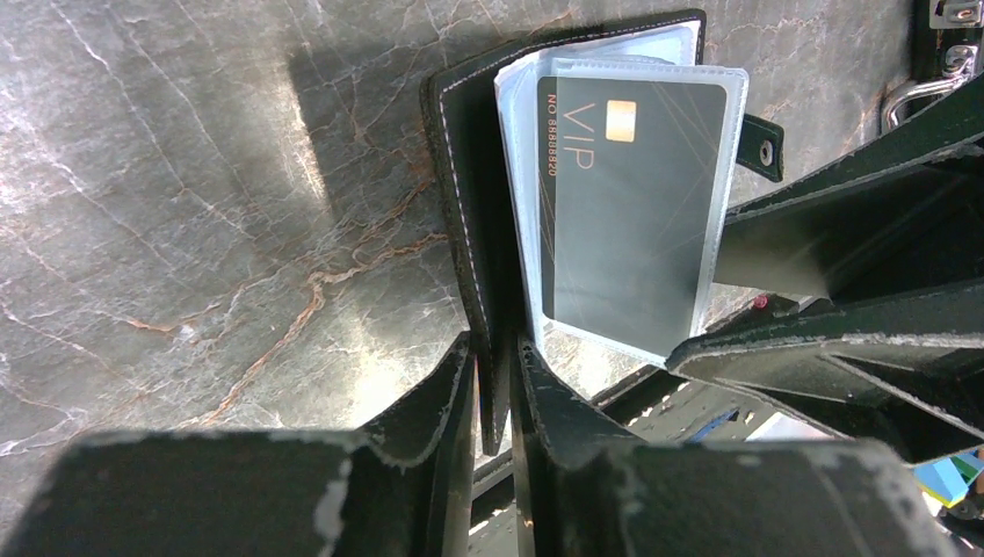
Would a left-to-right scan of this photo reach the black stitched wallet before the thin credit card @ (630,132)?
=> Yes
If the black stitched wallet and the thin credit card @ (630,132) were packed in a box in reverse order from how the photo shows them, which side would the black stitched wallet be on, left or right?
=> Right
